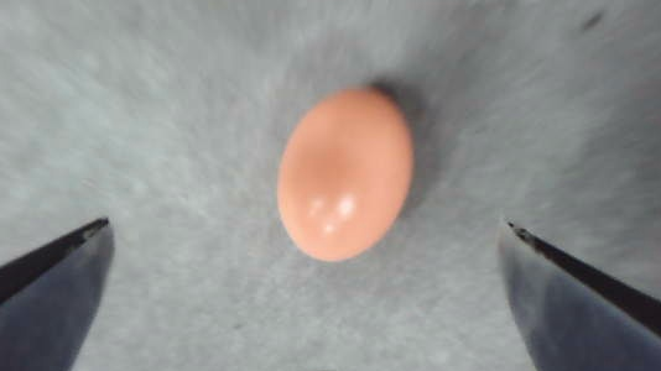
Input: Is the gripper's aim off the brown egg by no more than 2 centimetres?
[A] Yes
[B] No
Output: A
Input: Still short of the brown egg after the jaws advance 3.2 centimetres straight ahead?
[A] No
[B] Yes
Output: B
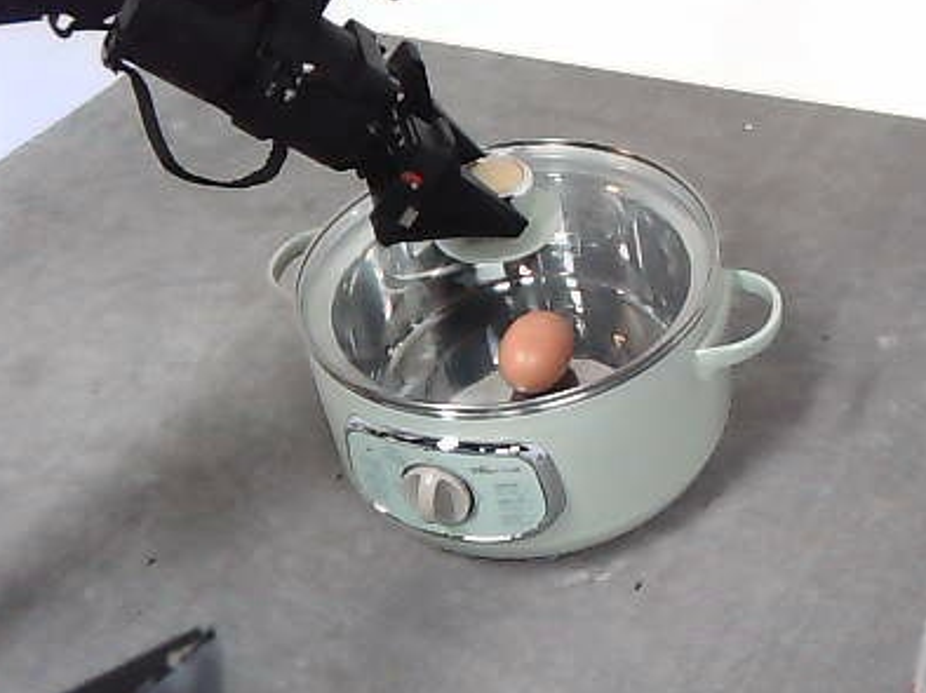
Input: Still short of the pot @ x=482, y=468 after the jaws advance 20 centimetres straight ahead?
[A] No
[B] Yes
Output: B
